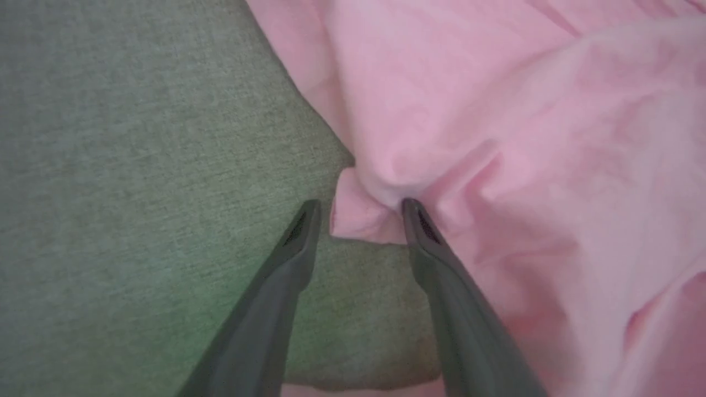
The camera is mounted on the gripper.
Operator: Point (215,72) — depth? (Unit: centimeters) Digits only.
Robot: 8.9
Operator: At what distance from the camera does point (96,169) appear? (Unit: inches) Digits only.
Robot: 3.2
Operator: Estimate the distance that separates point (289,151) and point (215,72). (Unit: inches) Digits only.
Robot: 1.4
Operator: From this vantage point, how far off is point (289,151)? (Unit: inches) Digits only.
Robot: 3.6
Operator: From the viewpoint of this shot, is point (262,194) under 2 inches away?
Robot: Nope.
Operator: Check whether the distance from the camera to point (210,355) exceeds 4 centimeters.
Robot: Yep.
